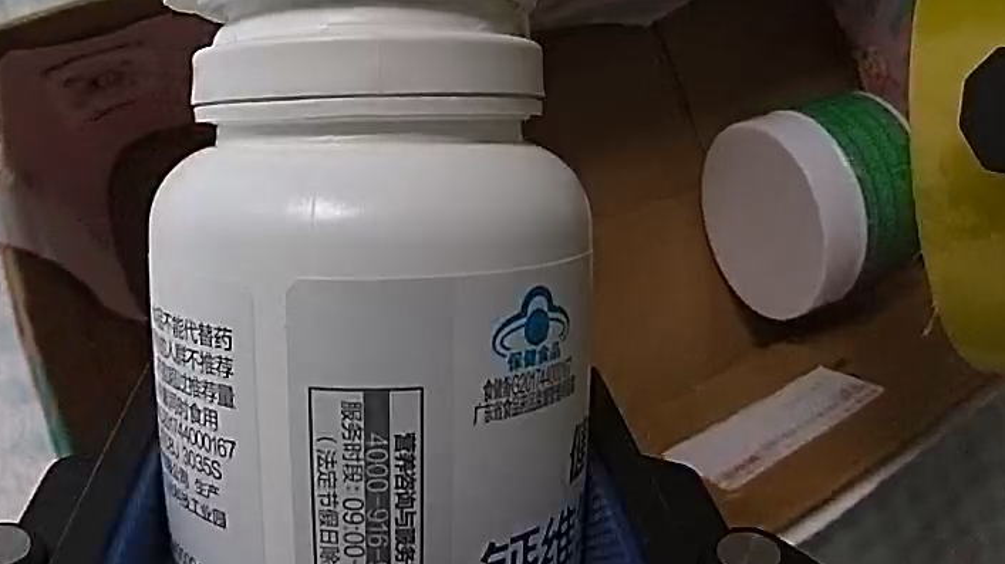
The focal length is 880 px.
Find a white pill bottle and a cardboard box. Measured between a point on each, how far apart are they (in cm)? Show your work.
White pill bottle: at (373, 264), depth ≈ 7.5 cm
Cardboard box: at (80, 91), depth ≈ 21.7 cm
Offset across the image ≈ 8.1 cm
Depth offset = 21.7 - 7.5 = 14.2 cm
Distance = sqrt(offset across the image^2 + depth offset^2) = sqrt(8.1^2 + 14.2^2) = 16.3 cm
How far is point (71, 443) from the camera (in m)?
0.167
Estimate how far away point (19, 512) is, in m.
0.249
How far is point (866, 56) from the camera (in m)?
0.317
